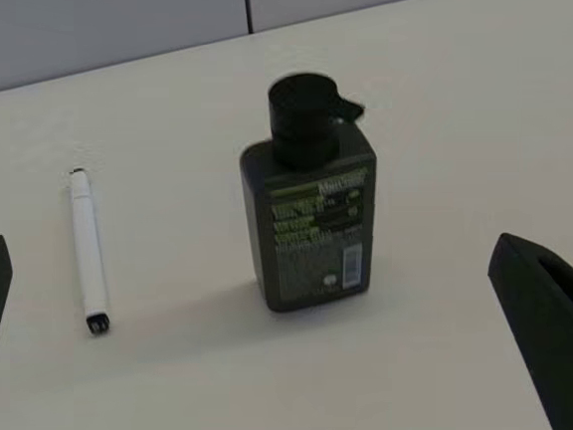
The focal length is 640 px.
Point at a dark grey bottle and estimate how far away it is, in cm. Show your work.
Position in the image: (308, 202)
Edge pixels: (244, 199), (375, 183)
Apparent size = sqrt((375 - 244)^2 + (199 - 183)^2) = 132 px
True size ≈ 6.6 cm
Depth = focal length * true size / apparent size = 640 * 6.6 / 132 = 32.0 cm
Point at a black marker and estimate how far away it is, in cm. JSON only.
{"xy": [87, 251], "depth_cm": 43.1}
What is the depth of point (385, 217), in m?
0.42
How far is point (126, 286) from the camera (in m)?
0.42
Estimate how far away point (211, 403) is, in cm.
34.8
